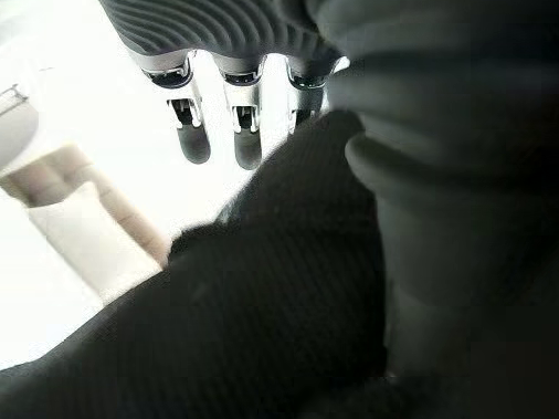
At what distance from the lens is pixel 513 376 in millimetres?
61

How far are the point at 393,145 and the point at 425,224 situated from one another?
0.59 inches

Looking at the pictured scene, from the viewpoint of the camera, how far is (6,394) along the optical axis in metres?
0.056

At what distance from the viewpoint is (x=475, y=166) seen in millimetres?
56

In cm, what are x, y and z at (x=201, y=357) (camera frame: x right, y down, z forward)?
(-1.6, 3.0, 6.7)

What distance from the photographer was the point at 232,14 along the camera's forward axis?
83 mm

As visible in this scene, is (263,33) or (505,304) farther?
(263,33)

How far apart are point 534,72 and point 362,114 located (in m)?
0.025

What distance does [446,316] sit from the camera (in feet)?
0.211

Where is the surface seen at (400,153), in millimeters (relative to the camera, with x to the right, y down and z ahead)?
(21, -10, 62)

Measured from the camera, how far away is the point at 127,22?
0.291 ft

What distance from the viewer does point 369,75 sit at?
0.061 meters

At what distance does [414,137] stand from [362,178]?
0.012m

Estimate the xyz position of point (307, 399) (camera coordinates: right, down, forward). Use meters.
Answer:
(0.005, 0.033, 0.057)

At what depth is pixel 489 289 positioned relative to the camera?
61 mm

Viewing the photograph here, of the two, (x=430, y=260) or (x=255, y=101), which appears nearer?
(x=430, y=260)

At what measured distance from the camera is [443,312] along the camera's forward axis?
65 millimetres

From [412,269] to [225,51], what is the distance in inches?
2.91

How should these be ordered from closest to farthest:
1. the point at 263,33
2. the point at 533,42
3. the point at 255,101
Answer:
the point at 533,42 → the point at 263,33 → the point at 255,101

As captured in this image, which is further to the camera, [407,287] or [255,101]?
[255,101]

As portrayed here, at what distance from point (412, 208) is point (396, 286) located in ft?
0.056

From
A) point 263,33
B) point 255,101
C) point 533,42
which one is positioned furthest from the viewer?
point 255,101

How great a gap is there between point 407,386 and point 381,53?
0.062 meters
